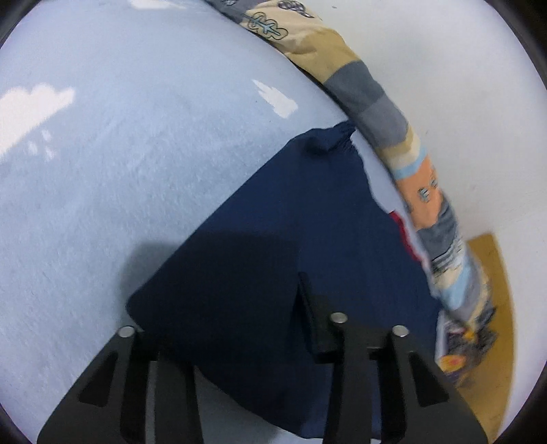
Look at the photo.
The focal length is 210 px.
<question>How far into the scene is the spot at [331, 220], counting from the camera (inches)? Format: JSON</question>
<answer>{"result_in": 6.7}</answer>
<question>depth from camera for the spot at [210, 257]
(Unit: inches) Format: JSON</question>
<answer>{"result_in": 4.1}</answer>
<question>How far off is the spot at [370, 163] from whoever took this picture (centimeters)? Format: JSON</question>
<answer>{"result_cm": 40.0}</answer>
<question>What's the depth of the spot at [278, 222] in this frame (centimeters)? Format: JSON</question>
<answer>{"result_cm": 13.3}</answer>
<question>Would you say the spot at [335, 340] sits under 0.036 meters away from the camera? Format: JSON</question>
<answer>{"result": false}</answer>
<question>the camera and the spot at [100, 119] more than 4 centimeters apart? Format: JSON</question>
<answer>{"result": true}</answer>
